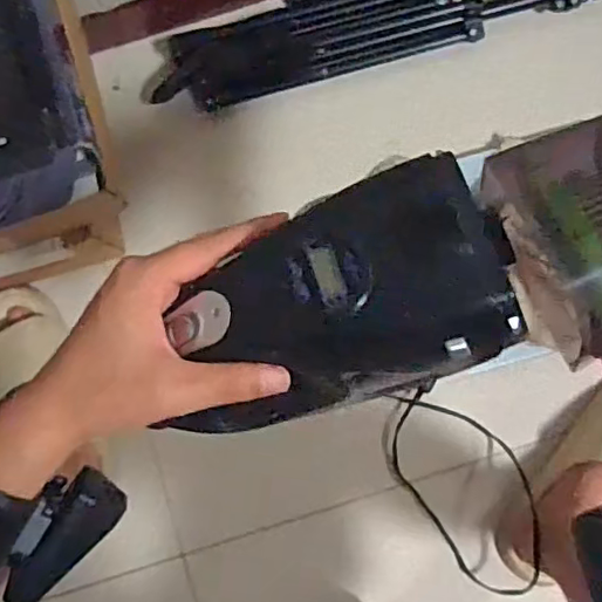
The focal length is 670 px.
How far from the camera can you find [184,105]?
0.84m

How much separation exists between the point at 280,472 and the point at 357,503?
10.1 centimetres

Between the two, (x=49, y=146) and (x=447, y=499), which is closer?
(x=49, y=146)

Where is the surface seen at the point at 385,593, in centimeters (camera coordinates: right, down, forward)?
(9.9, 34.0, 83.5)

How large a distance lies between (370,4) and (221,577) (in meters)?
0.74

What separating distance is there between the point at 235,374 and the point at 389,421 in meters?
0.55

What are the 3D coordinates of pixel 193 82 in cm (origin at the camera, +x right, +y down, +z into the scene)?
(-13.8, -28.2, 83.4)

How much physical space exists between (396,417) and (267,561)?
0.24m

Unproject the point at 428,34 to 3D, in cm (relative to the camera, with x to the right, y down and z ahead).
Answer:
(16.5, -34.8, 84.1)

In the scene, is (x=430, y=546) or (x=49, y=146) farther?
(x=430, y=546)

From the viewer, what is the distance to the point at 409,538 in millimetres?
839

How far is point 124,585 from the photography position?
834 mm

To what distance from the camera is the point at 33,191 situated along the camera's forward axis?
570 mm

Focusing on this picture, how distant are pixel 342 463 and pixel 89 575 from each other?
0.32m

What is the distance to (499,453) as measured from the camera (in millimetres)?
826

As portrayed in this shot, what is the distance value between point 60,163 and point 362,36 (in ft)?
1.52

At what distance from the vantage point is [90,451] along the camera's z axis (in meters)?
0.81

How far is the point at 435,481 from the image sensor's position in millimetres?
850

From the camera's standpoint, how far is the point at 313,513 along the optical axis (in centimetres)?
85.4

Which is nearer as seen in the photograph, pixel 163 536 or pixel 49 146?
pixel 49 146

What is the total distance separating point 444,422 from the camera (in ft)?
2.78
